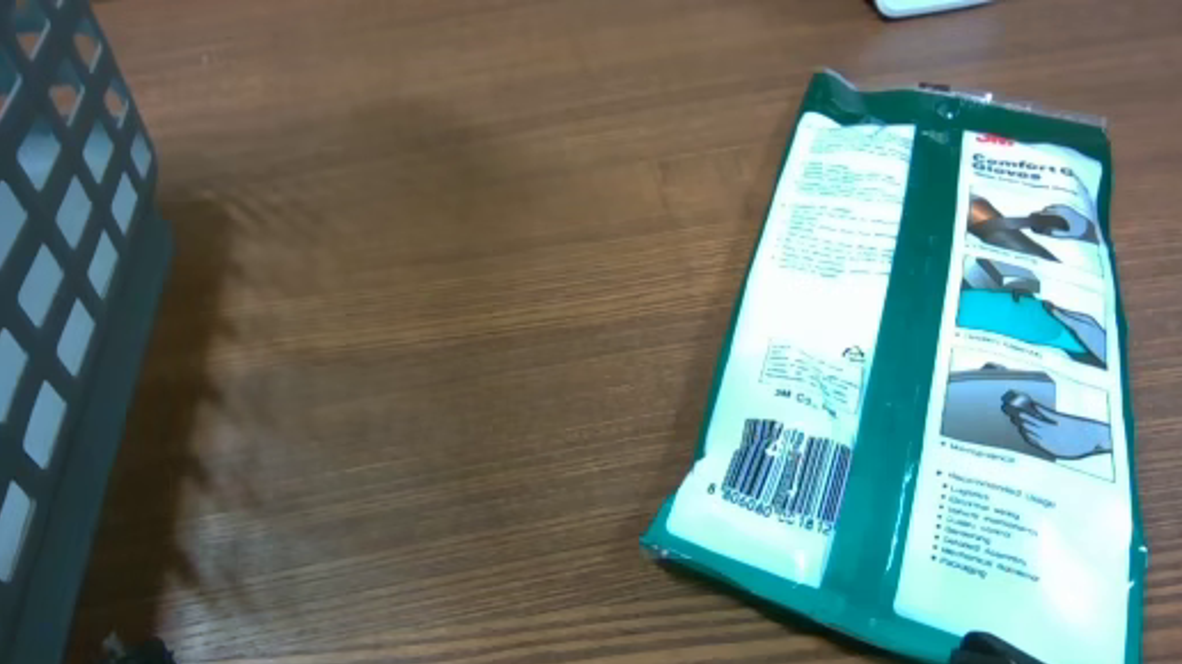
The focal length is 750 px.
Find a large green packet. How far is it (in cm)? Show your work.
Position in the image: (903, 495)
Edges: (727, 343), (1129, 408)
Span in the image = √((1129 − 727)² + (408 − 343)²) = 407 px
Physical span ≈ 13.2 cm
Distance = focal length × physical span ÷ span in the image = 750 × 13.2 ÷ 407 = 24.3 cm
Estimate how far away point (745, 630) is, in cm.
22.2
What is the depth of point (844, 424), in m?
0.243
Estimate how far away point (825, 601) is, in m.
0.214
